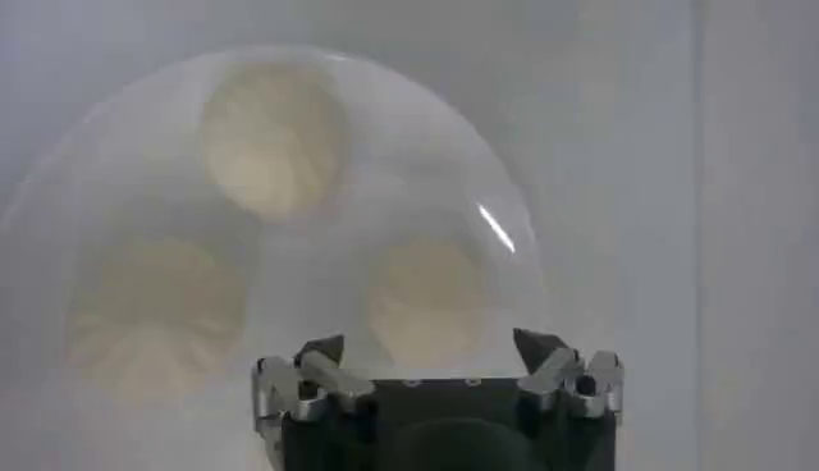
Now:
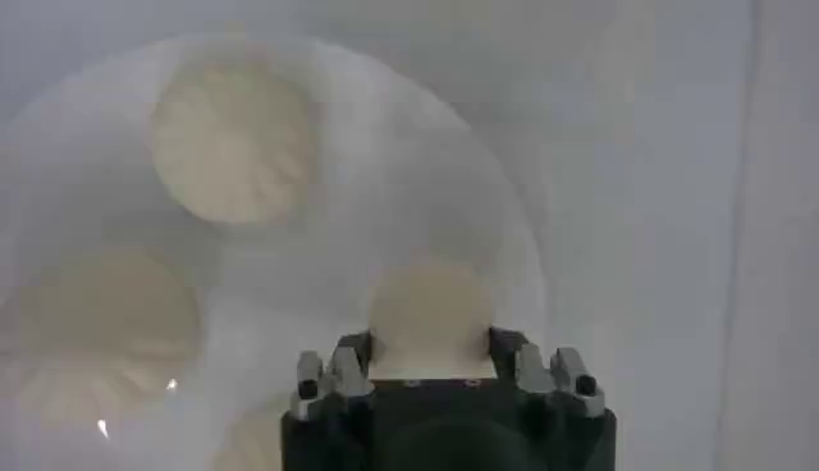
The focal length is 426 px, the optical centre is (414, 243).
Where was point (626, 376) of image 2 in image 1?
[615, 345]
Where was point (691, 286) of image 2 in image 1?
[663, 263]
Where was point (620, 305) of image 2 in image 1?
[605, 281]
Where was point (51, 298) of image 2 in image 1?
[114, 282]
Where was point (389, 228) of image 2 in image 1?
[408, 214]
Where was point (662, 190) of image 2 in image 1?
[633, 180]
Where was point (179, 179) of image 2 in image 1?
[226, 173]
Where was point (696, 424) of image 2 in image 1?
[677, 386]
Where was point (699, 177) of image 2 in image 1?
[662, 168]
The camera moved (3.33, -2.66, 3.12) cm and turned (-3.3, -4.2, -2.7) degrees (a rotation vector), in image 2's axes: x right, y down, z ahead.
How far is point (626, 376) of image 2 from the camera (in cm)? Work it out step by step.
Match in image 1: (615, 345)
Lens distortion: small
Without the rotation = (615, 345) rotated by (3.3, 4.2, 2.7) degrees = (647, 333)
Parallax in y = 333 - 376 = -43 px
Pixels from centre = 333 - 243 = 90 px
Depth = (focal length × move down - pixels from centre × move ahead) / parallax = (426 × (-2.66) - 90 × 3.12) / (-43) = (-1133.16 - 280.8) / (-43) = -1413.96 / (-43) = 32.9 cm
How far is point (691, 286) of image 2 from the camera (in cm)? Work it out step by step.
Match in image 1: (663, 263)
Lens distortion: small
Without the rotation = (663, 263) rotated by (3.3, 4.2, 2.7) degrees = (706, 252)
Parallax in y = 252 - 286 = -34 px
Pixels from centre = 252 - 243 = 9 px
Depth = (focal length × move down - pixels from centre × move ahead) / parallax = (426 × (-2.66) - 9 × 3.12) / (-34) = (-1133.16 - 28.08) / (-34) = -1161.24 / (-34) = 34.2 cm
